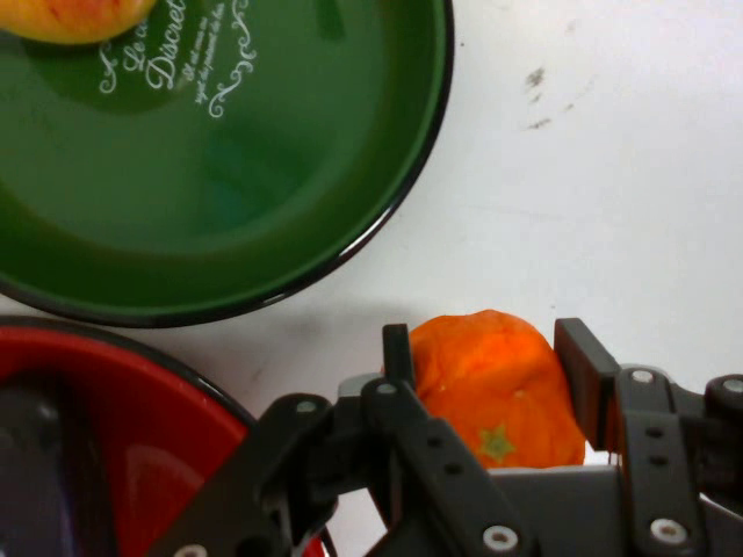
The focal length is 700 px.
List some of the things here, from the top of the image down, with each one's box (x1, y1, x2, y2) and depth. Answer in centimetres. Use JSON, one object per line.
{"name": "green plate", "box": [0, 0, 453, 327], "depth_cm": 28.2}
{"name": "red bowl", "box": [0, 317, 253, 557], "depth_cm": 25.5}

